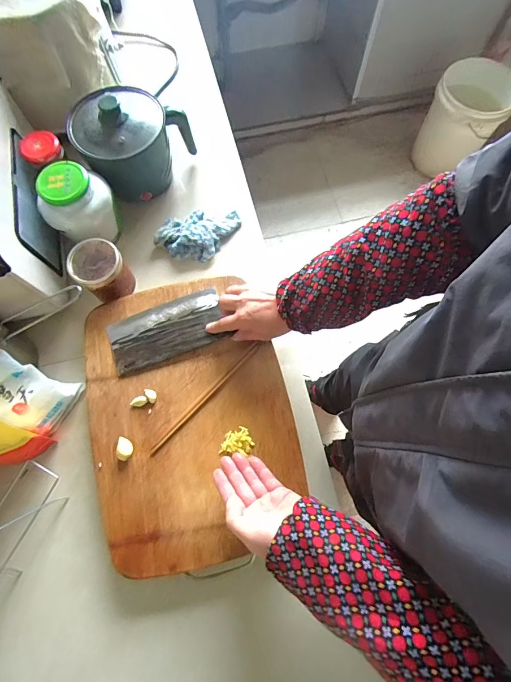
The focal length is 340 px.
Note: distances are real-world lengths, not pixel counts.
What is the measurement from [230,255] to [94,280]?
3.461 ft

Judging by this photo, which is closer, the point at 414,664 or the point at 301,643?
the point at 414,664

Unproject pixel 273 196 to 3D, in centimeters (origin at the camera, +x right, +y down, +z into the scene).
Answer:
(8.3, -67.7, 160.7)

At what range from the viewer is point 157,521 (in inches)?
19.38

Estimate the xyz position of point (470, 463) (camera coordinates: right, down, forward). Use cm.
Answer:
(14.2, 8.1, 22.6)

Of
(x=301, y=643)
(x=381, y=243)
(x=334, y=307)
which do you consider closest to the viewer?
(x=381, y=243)

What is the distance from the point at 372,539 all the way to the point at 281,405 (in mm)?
230

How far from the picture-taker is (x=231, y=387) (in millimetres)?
549

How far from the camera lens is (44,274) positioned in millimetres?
564

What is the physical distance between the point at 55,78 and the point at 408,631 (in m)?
0.913

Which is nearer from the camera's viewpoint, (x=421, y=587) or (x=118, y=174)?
(x=421, y=587)

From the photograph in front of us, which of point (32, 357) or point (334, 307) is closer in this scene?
point (334, 307)

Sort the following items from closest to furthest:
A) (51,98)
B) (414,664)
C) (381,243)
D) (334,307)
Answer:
1. (414,664)
2. (381,243)
3. (334,307)
4. (51,98)

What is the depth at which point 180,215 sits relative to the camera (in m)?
0.701

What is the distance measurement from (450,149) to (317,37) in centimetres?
102.5

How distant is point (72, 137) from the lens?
1.949 ft

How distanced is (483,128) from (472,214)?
62.47 inches

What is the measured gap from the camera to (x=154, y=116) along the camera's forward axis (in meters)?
0.627

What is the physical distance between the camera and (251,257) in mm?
1591

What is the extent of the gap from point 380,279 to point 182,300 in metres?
0.331

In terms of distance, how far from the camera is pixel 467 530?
0.217 metres

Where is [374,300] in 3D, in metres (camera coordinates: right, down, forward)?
(0.141, -0.049, 0.407)

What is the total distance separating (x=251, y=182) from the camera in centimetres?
154.5
